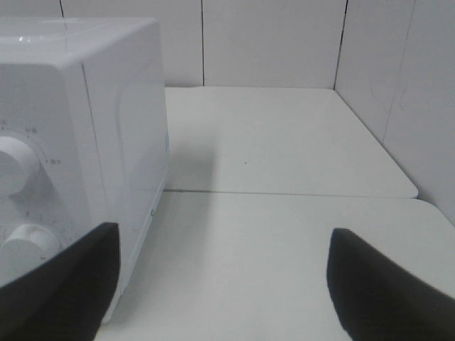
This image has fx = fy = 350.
> How far forward until the jaws are level with the round button at x=19, y=163, in centimeters? Tell me briefly.
Approx. 11.5 centimetres.
> Is the gripper more to the left than the round button at x=19, y=163 is?
No.
